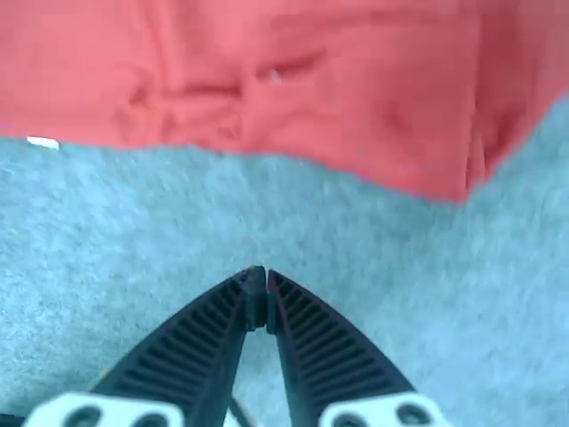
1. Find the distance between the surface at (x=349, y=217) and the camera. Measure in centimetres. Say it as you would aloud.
Twenty-four centimetres
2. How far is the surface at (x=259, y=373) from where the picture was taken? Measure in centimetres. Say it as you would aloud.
Twenty-eight centimetres
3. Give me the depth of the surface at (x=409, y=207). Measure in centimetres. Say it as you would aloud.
Twenty-four centimetres
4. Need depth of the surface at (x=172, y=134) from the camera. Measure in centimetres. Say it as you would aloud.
Twenty-two centimetres
